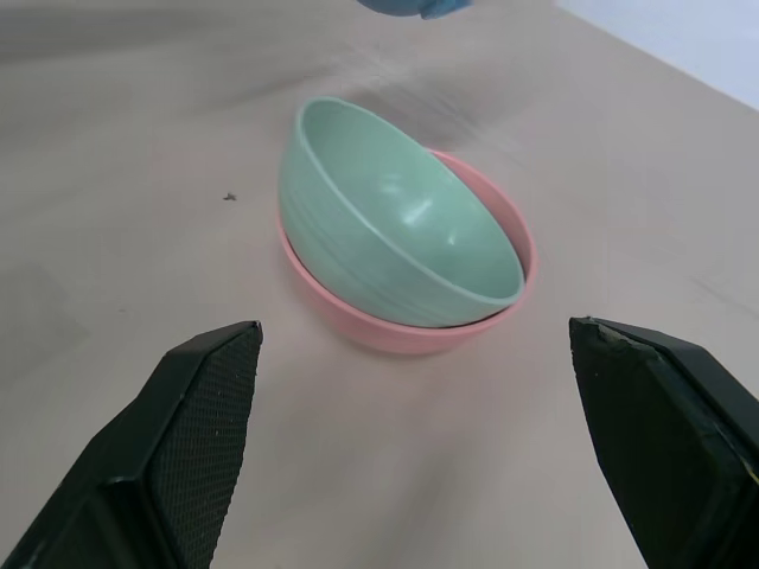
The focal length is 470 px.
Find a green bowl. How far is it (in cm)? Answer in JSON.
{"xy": [383, 200], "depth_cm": 26.7}
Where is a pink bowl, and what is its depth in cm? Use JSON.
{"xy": [381, 334], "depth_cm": 20.4}
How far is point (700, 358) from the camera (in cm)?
7.0
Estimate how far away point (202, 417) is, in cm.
7.0
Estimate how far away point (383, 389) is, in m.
0.224
